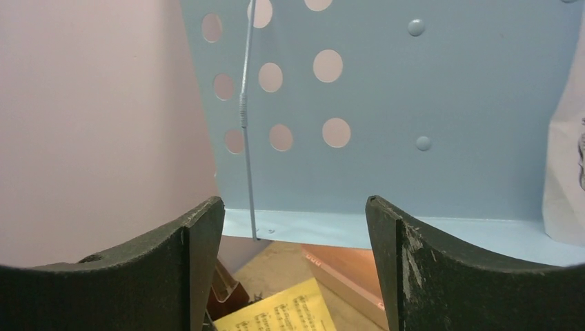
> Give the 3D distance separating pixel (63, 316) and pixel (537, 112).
Somewhere around 0.198 meters.
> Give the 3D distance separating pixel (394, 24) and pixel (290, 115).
Somewhere around 0.085 meters.
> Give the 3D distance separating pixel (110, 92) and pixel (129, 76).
Somewhere around 0.065 meters.
